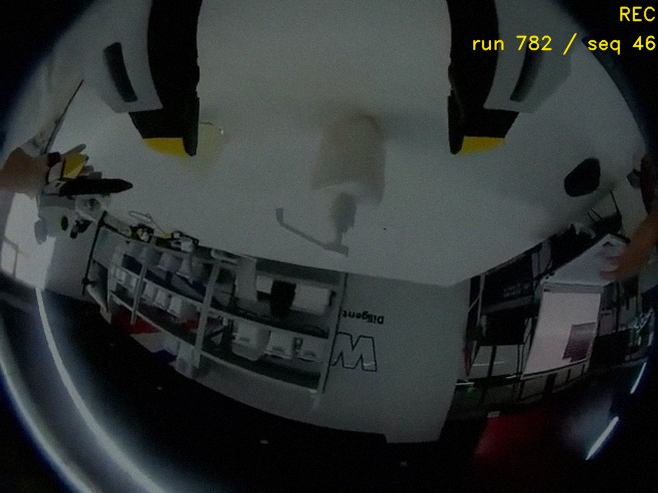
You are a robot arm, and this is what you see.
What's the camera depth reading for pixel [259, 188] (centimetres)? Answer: 50.4cm.
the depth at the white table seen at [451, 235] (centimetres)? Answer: 52.5cm.
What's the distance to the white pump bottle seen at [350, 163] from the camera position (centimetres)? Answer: 23.0cm.
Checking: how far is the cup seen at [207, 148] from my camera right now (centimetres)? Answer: 29.9cm.
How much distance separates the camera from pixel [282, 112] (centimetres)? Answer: 27.7cm.
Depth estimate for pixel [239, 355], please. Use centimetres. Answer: 224.9cm.
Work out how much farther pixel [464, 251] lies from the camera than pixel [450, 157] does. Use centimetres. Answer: 32.4cm.
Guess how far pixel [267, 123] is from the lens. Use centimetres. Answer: 30.1cm.
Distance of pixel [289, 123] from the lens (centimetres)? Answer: 29.7cm.
